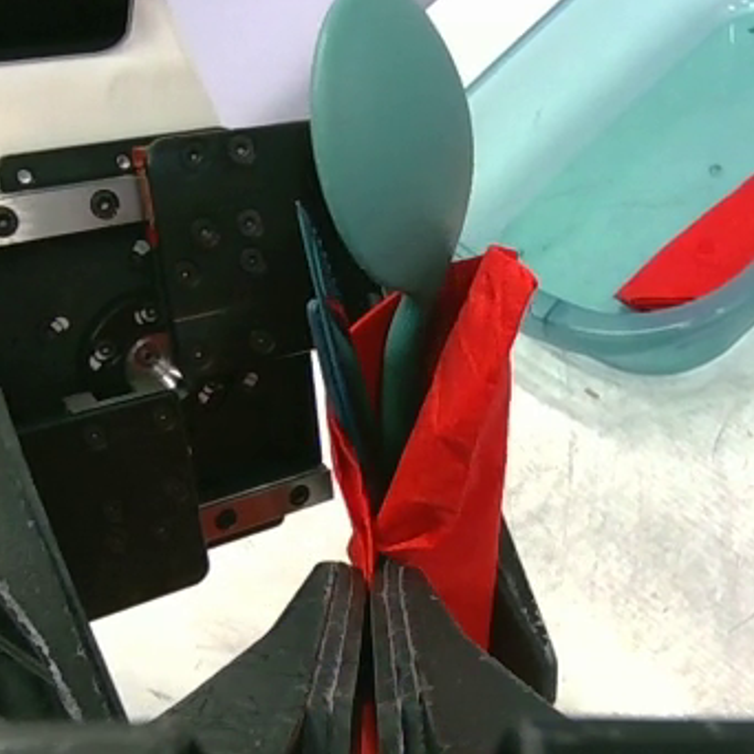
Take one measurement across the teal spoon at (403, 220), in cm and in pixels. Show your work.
Physical size ≈ 2.0 cm
Edge pixels: (338, 230), (467, 212)
Size in pixels = √((467 - 338)² + (230 - 212)²) = 130 px
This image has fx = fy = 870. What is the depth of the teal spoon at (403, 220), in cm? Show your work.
Distance = focal length × physical size / size in pixels = 870 × 2.0 / 130 = 13.4 cm
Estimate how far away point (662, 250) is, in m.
0.52
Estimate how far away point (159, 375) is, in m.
0.19
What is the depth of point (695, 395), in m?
0.49
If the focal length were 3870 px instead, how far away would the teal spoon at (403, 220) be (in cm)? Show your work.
Distance = focal length × physical size / size in pixels = 3870 × 2.0 / 130 = 59.5 cm
